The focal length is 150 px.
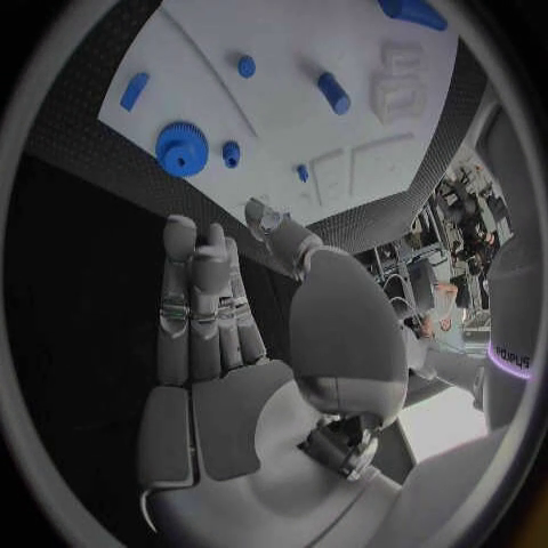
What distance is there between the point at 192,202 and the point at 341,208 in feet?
1.010

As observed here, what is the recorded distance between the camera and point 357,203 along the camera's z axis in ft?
1.007

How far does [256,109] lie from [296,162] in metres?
0.093

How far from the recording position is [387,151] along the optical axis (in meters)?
0.172

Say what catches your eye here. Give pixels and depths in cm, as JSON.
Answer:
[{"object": "blue gear", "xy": [179, 146], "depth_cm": 12.1}]

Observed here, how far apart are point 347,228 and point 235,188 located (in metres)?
0.350

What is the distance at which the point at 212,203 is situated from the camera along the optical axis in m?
0.248

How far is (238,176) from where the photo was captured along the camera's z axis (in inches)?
8.04

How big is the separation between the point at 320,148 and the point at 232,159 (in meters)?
0.117

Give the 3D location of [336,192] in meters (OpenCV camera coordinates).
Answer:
(0.123, -0.122, 0.257)

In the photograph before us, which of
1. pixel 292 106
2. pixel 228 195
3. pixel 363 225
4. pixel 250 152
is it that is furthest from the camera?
pixel 363 225

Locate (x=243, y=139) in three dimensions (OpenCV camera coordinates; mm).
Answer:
(-31, -127, 154)

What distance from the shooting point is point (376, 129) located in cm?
14.2

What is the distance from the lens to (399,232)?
0.489 metres

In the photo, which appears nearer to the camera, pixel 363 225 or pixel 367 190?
pixel 367 190

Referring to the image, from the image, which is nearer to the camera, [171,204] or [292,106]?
[292,106]

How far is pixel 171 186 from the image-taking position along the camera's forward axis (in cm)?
19.0

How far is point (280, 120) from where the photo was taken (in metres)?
0.136
